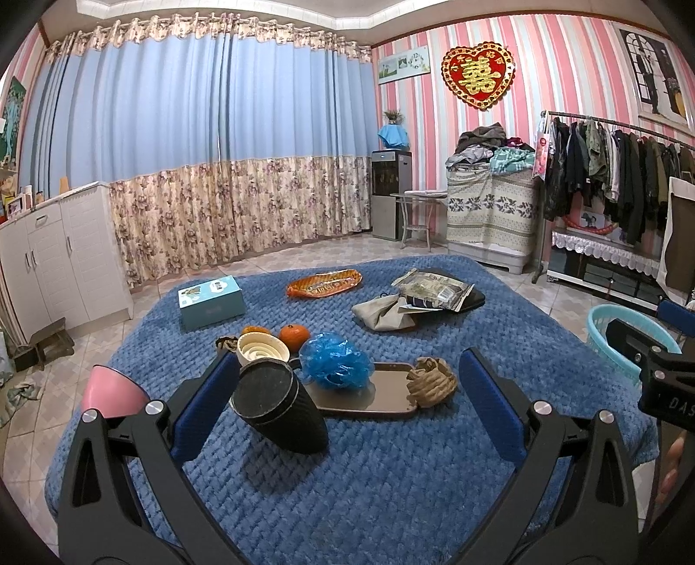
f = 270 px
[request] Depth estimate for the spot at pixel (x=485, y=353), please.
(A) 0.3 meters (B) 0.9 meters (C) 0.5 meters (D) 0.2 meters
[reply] A
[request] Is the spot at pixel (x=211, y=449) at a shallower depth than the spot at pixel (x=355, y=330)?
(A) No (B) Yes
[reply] B
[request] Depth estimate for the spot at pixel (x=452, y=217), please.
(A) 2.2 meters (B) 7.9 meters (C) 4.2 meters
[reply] A
